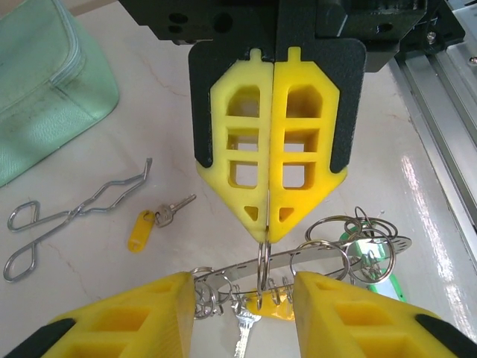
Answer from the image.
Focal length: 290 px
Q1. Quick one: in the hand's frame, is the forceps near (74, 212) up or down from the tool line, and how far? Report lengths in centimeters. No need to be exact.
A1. The gripper should go 12 cm down.

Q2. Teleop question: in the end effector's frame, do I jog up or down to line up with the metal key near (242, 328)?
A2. Go down.

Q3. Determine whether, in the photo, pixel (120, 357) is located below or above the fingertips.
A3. In the photo, pixel (120, 357) is below the fingertips.

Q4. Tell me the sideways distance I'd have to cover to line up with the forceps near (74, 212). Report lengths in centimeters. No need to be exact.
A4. About 21 cm left.

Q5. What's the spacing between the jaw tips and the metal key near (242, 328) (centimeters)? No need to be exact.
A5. The gap is 19 cm.

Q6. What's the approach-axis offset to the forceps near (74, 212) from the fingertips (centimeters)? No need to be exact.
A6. Looks like 24 cm.

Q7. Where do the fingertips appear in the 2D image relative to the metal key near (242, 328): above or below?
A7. In the 2D image, the fingertips are above the metal key near (242, 328).

